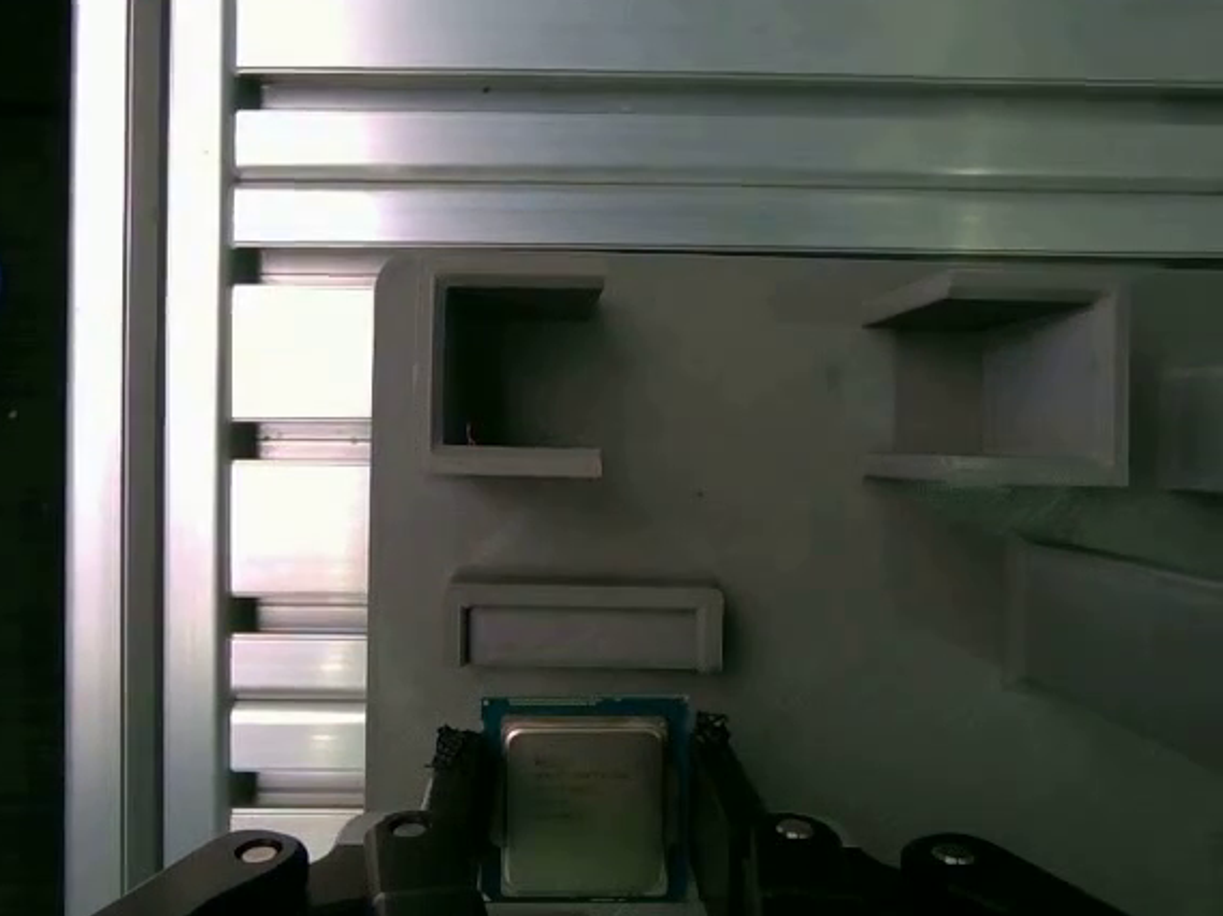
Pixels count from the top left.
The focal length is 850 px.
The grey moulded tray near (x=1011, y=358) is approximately 4.7 cm in width.
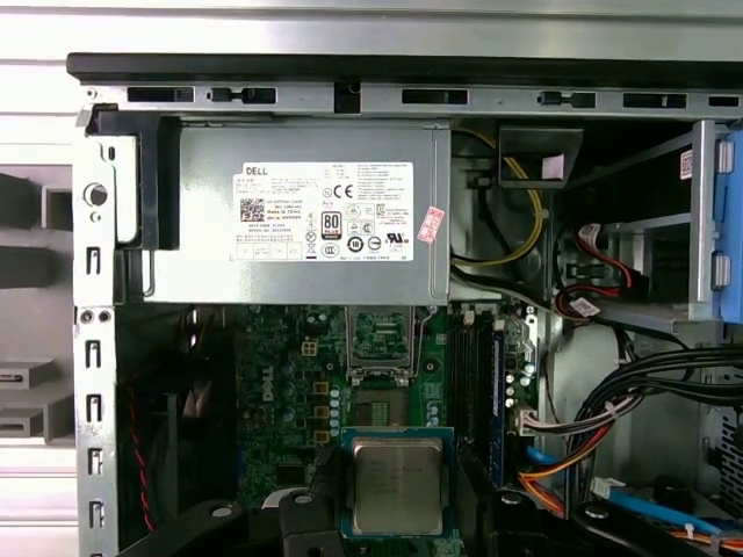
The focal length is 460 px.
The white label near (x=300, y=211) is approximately 4.2 cm in width.
